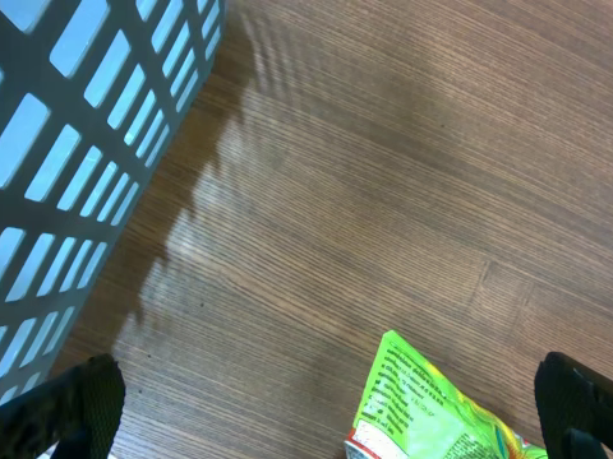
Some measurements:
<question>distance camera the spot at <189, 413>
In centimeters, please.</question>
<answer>About 26.6 centimeters</answer>
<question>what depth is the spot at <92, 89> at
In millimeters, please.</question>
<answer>About 144 millimeters</answer>
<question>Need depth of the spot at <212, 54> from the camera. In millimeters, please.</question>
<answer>About 258 millimeters</answer>
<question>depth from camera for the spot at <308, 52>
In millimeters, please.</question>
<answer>About 305 millimeters</answer>
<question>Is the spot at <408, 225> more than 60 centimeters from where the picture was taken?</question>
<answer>No</answer>
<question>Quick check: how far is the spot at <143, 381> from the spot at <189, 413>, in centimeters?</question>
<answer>About 3.5 centimeters</answer>
